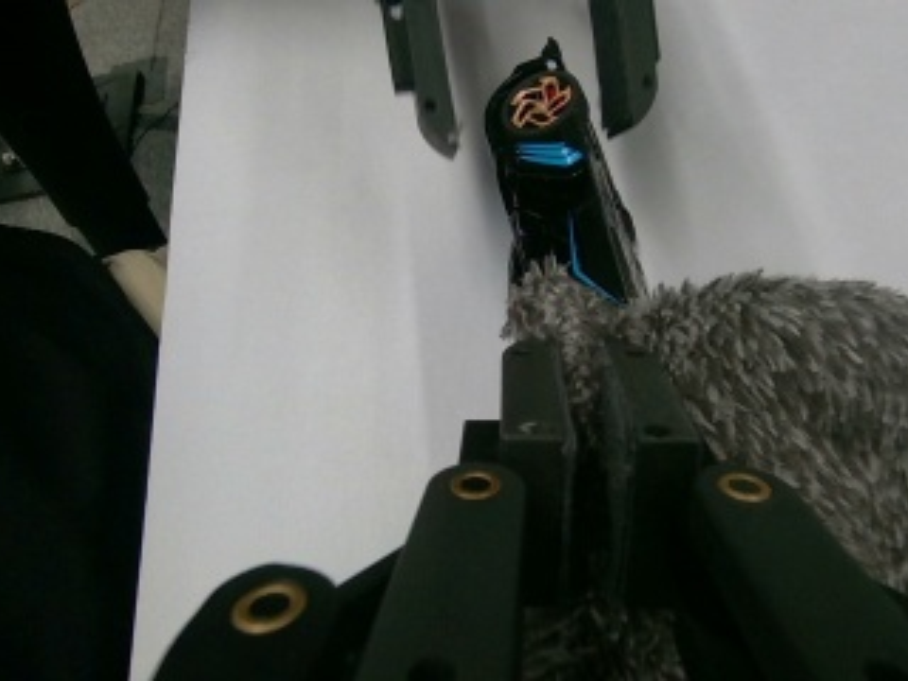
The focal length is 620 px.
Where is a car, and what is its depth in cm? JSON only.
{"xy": [554, 183], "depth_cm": 14.4}
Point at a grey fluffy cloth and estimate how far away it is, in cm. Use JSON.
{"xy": [815, 412], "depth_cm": 10.3}
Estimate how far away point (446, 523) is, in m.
0.063
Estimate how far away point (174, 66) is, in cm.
133.3
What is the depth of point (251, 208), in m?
0.234
